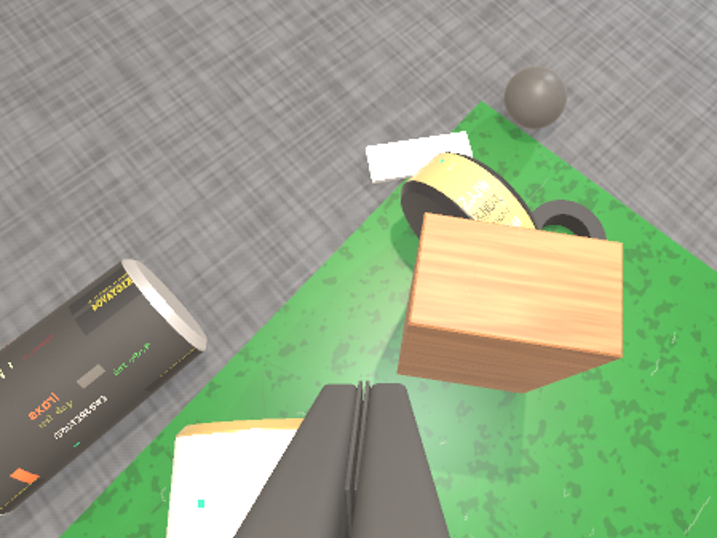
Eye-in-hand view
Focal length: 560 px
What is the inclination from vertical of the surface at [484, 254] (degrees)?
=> 90
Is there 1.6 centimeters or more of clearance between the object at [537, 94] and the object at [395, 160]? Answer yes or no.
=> yes
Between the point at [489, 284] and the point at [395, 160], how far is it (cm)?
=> 19.5
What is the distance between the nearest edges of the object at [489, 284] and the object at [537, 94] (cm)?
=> 13.0
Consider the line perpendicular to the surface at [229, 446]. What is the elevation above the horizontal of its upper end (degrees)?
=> 84
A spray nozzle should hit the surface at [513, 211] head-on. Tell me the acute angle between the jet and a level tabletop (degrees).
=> 66
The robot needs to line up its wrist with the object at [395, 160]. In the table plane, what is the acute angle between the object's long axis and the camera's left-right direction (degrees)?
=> 10
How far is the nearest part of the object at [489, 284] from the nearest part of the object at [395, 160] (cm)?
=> 8.5
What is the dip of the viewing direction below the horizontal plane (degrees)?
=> 73
